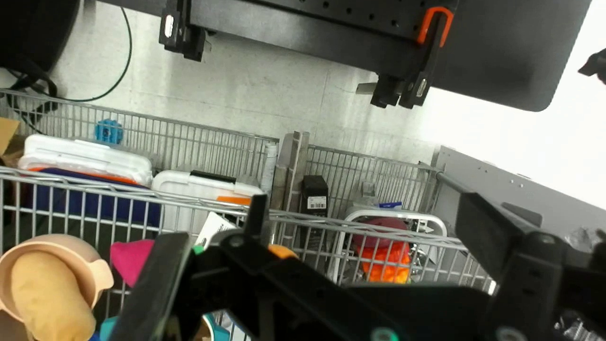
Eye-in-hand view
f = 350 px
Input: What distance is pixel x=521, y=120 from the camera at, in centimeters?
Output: 117.5 centimeters.
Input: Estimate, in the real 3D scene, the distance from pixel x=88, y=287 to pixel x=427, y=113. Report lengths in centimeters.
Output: 106.0 centimeters.
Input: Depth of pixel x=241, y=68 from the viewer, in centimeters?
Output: 111.1 centimeters.
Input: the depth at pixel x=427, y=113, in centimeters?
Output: 116.6 centimeters.
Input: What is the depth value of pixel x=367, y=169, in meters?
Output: 1.151 meters.
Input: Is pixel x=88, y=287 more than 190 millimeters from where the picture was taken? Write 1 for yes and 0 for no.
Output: 1
